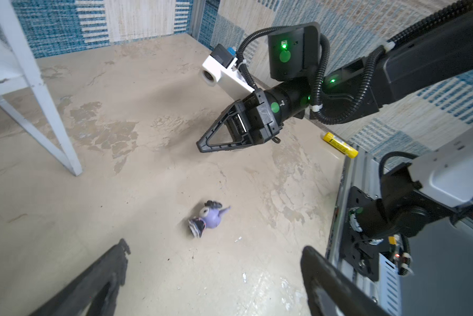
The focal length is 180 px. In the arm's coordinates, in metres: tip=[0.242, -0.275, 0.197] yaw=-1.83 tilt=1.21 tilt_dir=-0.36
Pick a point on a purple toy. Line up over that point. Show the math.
Purple toy: at (209, 219)
Where the gripper would land: (175, 297)
Gap right in the picture ≈ 0.037 m
Gap up in the picture ≈ 0.086 m
Picture right, in the arm's axes = (cos(yaw), sin(yaw)) = (cos(-1.83), sin(-1.83)) = (-0.256, -0.967)
Picture up, in the arm's axes = (-sin(yaw), cos(yaw)) = (0.967, -0.256)
Move = gap right · picture right + gap up · picture up = 0.037 · (-0.256, -0.967) + 0.086 · (0.967, -0.256) = (0.074, -0.058) m
Target = tip + move = (0.242, -0.275) + (0.074, -0.058) = (0.316, -0.333) m
Distance to move = √(0.074² + (-0.058)²) = 0.094 m
Already lined up (within 0.02 m)? 0.094 ≥ 0.02, so no
